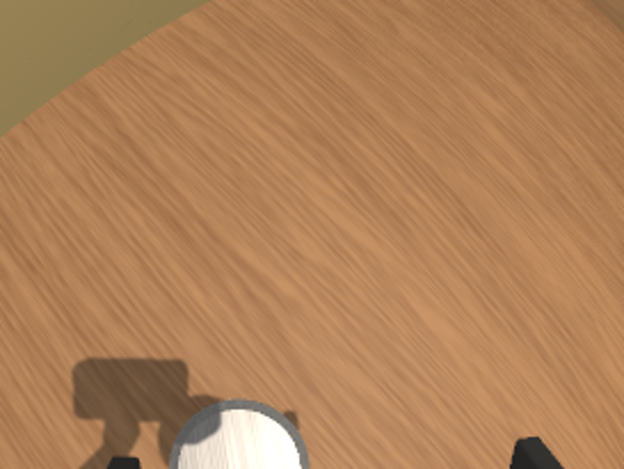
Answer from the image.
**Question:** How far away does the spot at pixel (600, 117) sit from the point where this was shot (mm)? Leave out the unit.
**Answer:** 439

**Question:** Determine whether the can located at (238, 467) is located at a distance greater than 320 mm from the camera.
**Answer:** no

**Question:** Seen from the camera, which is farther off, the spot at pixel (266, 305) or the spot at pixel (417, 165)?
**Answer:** spot at pixel (417, 165)

